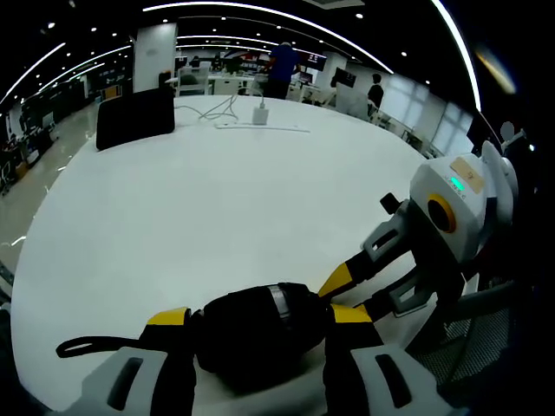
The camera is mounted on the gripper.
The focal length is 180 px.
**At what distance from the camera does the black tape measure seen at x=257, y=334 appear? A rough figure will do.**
3 inches, roughly.

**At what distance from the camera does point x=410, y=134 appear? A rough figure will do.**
114 inches, roughly.

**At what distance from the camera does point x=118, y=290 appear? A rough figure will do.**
5 inches, roughly.

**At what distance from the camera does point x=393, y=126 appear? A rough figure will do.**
133 inches, roughly.

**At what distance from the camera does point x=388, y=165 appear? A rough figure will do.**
21 inches, roughly.

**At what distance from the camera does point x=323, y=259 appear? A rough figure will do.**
8 inches, roughly.

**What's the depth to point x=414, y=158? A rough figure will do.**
It's roughly 33 inches from the lens.

